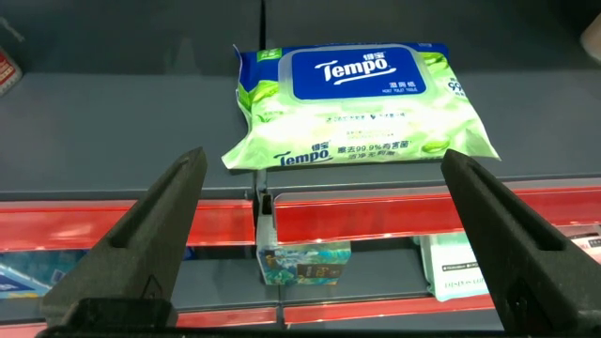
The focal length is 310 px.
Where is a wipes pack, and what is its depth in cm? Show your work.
Pixel: (345, 103)
Opposite edges: (242, 109), (467, 98)
Apparent size = √((467 − 242)² + (109 − 98)²) = 225 px
Actual size ≈ 16.6 cm
Depth = focal length × actual size / apparent size = 310 × 16.6 / 225 = 22.9 cm
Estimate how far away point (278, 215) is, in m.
0.233
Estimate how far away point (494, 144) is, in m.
0.261
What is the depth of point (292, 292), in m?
0.583
